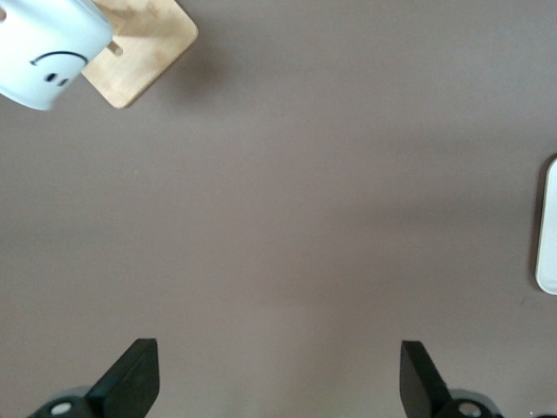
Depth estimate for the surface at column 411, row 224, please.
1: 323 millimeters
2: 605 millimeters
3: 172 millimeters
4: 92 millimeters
2
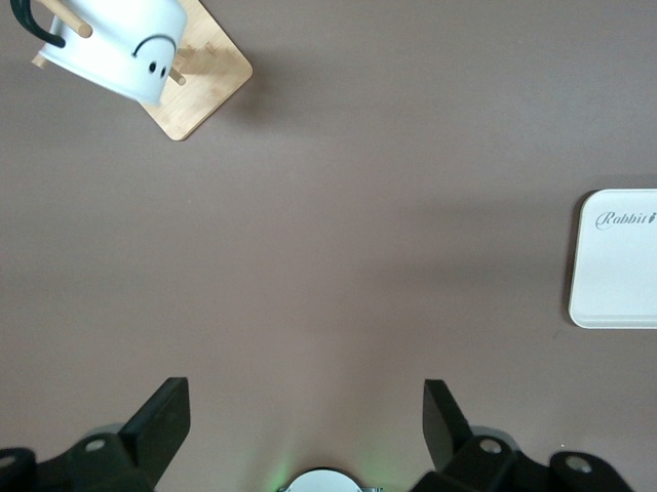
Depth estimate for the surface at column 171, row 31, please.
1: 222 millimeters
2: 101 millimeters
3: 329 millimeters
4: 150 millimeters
3
